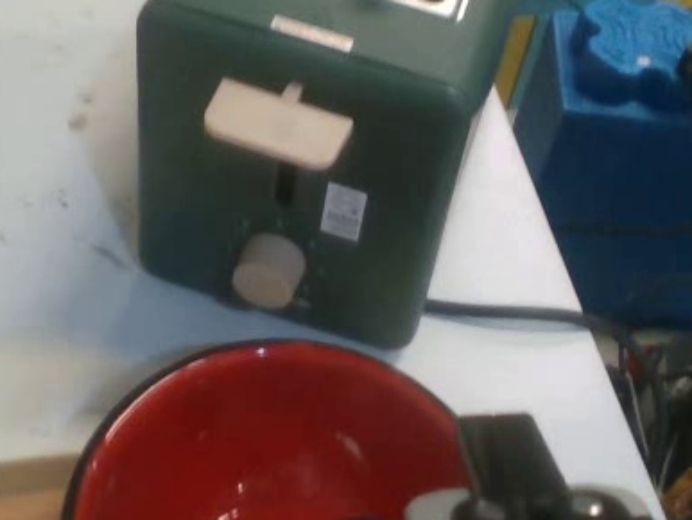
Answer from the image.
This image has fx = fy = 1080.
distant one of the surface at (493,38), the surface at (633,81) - the surface at (633,81)
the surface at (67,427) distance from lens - 45 cm
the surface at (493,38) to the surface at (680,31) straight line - 70 cm
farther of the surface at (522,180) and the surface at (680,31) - the surface at (680,31)
